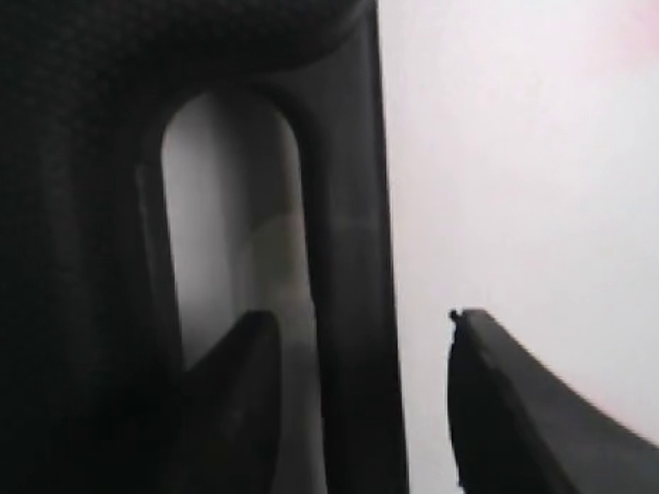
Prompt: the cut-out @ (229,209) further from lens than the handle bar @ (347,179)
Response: yes

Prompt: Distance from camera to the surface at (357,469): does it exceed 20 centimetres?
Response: no

